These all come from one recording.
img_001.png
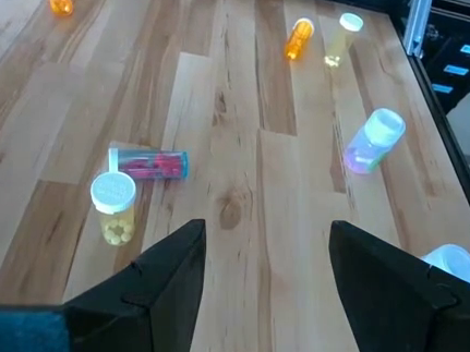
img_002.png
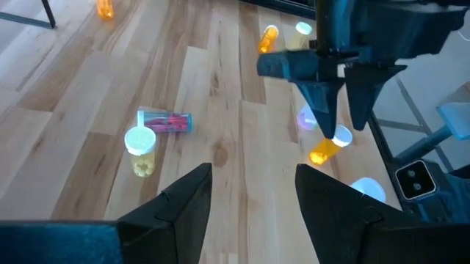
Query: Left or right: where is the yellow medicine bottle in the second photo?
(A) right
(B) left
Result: (B) left
